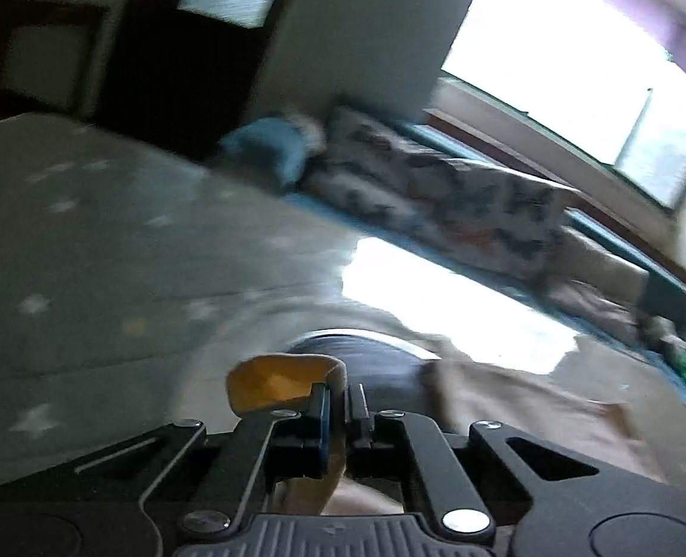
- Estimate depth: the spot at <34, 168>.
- about 0.41 meters
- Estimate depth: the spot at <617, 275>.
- about 1.90 meters
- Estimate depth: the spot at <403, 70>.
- about 1.89 meters
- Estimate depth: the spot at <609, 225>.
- about 2.28 meters
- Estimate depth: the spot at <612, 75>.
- about 2.34 meters
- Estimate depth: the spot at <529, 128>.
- about 2.45 meters
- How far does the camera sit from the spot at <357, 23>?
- about 1.80 meters
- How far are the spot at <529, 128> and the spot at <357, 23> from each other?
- about 1.28 meters
